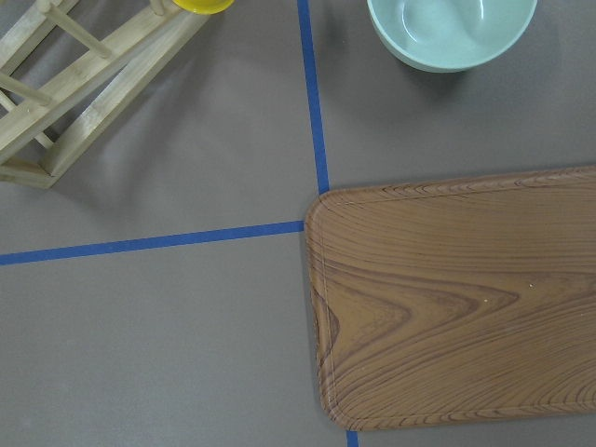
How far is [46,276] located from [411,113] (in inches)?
14.75

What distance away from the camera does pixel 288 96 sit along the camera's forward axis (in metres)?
0.402

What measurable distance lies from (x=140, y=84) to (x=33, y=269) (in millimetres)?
203

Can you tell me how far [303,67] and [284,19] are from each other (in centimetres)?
4.8

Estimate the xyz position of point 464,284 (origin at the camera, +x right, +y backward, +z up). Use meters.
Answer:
(0.147, -0.385, -0.052)

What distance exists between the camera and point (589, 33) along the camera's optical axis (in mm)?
389

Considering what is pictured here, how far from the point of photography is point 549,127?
39.1 cm

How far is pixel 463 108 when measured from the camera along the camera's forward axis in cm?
39.5

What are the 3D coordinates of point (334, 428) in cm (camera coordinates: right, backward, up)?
(3.3, -39.8, -18.6)

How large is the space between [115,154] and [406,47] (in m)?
0.285

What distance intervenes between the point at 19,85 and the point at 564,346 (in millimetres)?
481

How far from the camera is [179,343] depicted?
405mm

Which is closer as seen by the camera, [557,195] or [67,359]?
[557,195]

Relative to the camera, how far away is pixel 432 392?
0.387 m

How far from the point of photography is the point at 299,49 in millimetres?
401

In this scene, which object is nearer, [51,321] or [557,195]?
[557,195]

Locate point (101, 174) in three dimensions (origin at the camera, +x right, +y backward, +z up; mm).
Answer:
(-186, -408, 49)

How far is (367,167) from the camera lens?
0.399 metres

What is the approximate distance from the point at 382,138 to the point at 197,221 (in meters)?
0.187

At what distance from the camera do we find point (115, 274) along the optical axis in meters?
0.408
